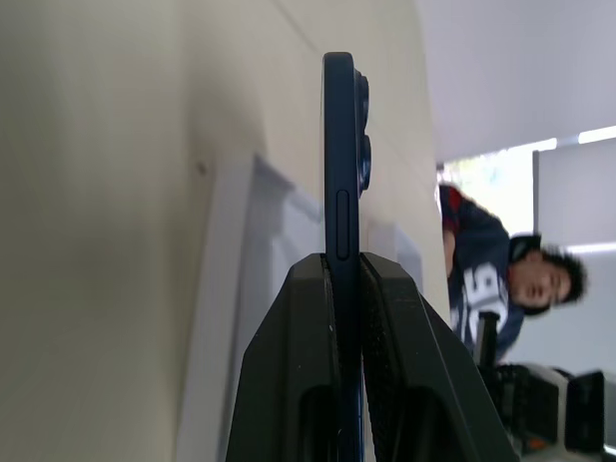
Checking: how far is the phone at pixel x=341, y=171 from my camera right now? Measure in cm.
9.4
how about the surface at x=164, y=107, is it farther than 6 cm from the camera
yes
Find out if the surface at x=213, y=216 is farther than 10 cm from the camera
yes
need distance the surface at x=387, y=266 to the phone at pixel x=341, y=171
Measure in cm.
2.5
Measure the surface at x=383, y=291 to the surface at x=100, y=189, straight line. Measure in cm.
9.9
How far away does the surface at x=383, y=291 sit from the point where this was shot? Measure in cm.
7.5
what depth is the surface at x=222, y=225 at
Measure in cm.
17.1
